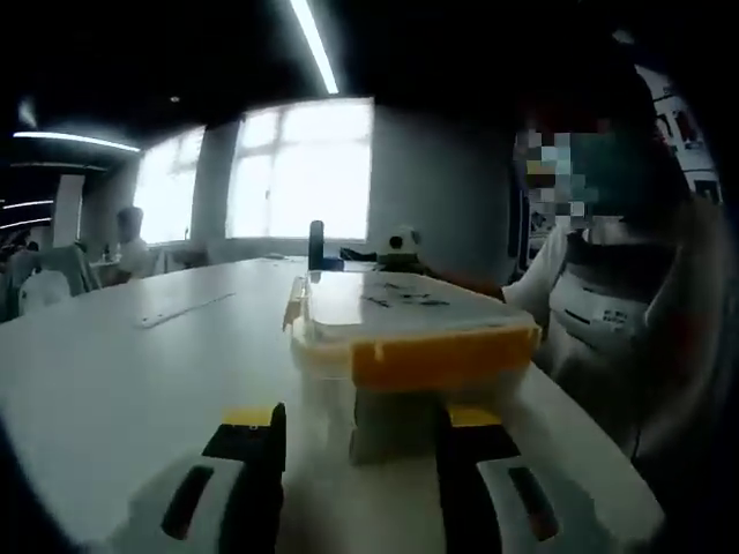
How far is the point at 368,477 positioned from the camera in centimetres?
11.5

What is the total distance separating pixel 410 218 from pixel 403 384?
8.264 ft

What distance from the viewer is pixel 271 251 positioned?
2660 mm

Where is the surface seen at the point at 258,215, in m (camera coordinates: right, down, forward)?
(-1.292, -0.931, 2.619)

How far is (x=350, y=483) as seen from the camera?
0.360 ft

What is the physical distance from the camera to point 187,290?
1.818 ft

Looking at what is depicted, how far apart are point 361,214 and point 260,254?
1.268m

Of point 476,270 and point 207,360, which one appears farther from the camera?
point 476,270

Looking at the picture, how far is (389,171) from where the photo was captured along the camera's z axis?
2373 mm

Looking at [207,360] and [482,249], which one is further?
[482,249]

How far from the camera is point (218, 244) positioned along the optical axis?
2.665 meters

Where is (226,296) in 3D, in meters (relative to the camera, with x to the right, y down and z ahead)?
(-0.343, 0.006, 0.534)

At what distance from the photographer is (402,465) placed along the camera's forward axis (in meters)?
0.124

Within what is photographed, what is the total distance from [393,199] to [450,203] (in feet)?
2.016

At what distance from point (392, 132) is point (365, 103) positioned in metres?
0.538

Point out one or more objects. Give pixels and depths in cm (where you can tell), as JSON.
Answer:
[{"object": "thin flat strip", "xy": [185, 309], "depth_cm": 39.0}, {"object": "yellow-rimmed lid", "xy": [413, 342], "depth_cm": 11.0}, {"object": "white table", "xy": [127, 381]}]

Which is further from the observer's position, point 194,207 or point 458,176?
point 194,207

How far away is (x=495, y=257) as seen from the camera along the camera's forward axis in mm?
2395
